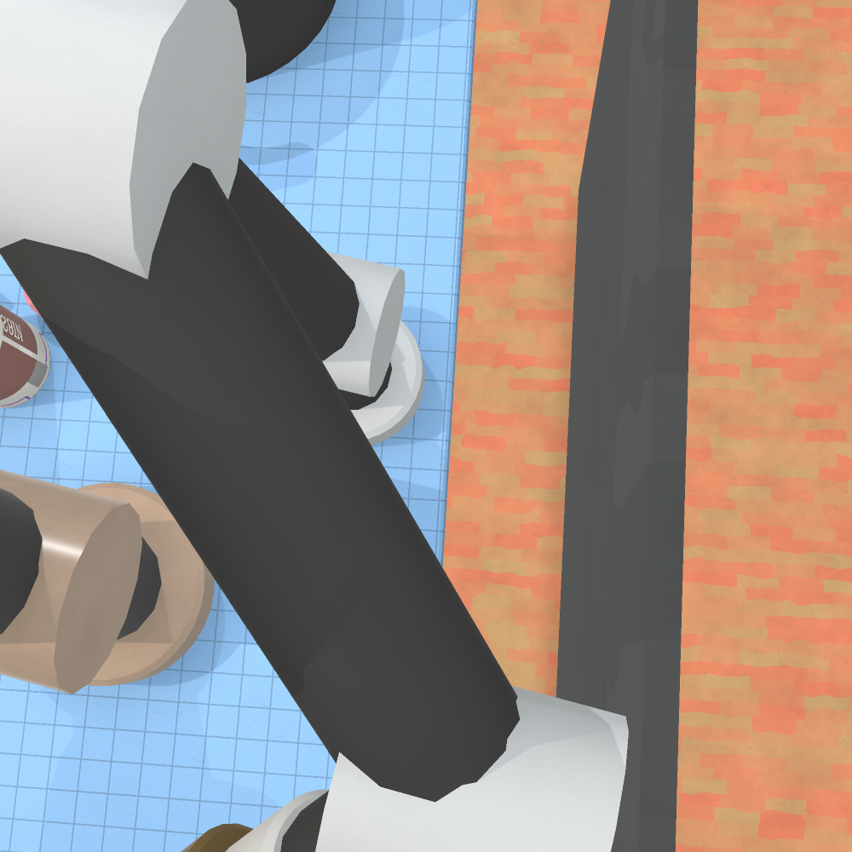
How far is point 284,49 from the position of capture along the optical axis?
838 mm

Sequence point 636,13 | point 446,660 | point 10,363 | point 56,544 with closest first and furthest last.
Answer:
point 446,660, point 56,544, point 10,363, point 636,13

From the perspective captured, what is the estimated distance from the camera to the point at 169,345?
0.281m

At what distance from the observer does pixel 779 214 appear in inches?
69.88

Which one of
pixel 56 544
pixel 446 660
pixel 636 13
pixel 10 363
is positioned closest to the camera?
pixel 446 660

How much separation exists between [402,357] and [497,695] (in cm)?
46.2

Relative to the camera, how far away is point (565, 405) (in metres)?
1.746

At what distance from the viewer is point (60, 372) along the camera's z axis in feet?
2.719

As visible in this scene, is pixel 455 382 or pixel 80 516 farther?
pixel 455 382

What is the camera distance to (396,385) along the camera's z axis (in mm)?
775

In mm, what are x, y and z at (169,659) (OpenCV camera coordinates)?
(-168, 153, 758)

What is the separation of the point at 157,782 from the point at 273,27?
522mm

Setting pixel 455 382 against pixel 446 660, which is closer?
pixel 446 660

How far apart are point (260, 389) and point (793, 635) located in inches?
59.90

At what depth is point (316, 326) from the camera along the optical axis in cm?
53.9

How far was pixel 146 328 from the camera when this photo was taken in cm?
27.9

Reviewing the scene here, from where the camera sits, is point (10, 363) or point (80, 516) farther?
point (10, 363)

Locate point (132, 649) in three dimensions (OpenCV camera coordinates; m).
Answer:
(-0.192, 0.146, 0.756)

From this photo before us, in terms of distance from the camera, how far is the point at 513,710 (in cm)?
33.9

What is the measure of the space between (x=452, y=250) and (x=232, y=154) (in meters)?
0.518

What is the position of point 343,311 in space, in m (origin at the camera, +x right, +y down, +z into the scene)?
(-0.041, -0.057, 0.572)

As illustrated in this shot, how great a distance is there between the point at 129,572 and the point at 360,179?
0.346 m

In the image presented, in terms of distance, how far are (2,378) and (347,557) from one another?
0.539 metres
